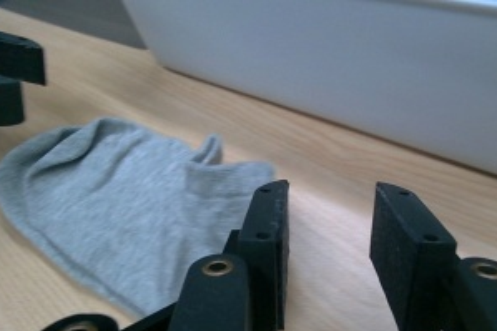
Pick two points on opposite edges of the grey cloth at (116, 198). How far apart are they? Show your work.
Actual size ≈ 8.4 cm
Edges: (68, 273), (158, 135)
Apparent size = √((158 − 68)² + (273 − 135)²) = 165 px
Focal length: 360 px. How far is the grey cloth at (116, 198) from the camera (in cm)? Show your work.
Distance = focal length × actual size ÷ apparent size = 360 × 8.4 ÷ 165 = 18.3 cm
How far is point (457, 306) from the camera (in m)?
0.067
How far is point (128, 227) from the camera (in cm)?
16.7
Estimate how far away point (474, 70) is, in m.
0.134
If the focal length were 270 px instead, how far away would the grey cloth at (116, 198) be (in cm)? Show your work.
Distance = focal length × actual size ÷ apparent size = 270 × 8.4 ÷ 165 = 13.7 cm
